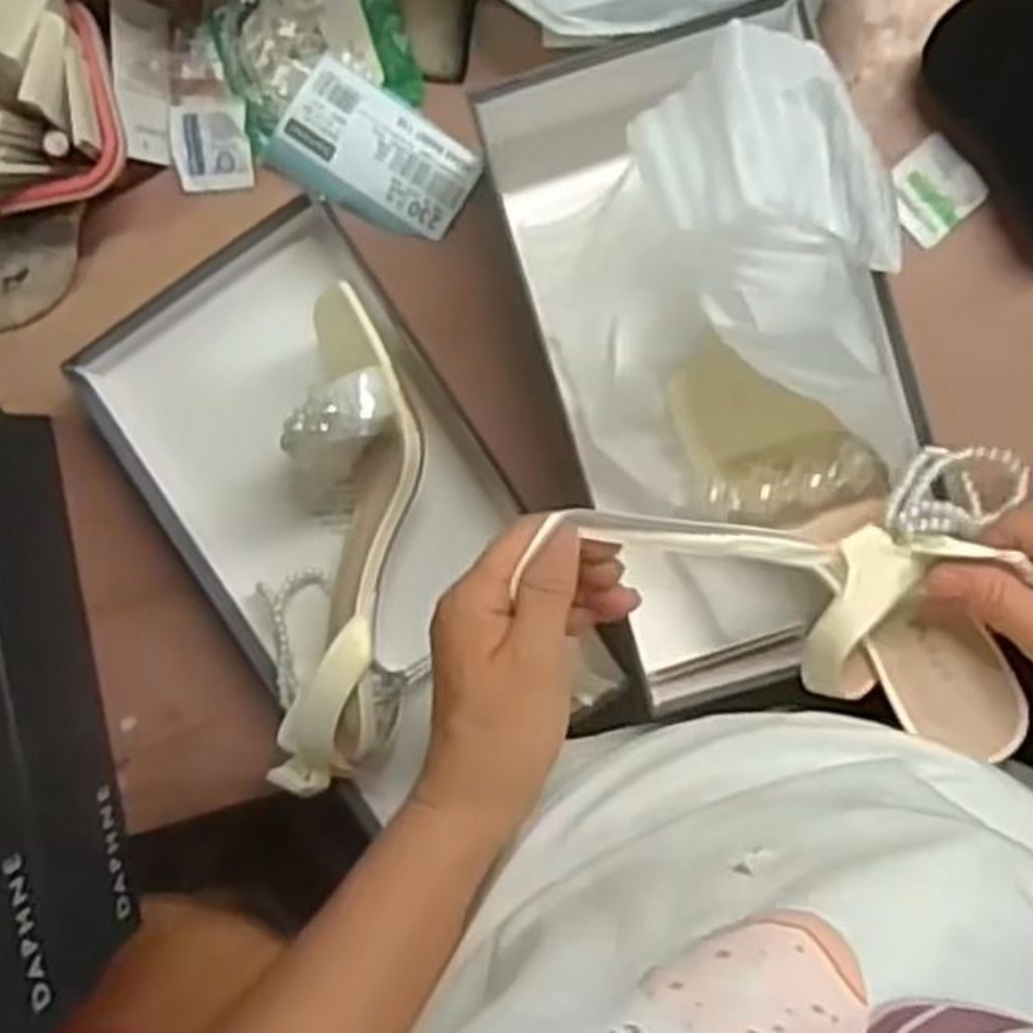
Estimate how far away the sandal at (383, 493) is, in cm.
57.1
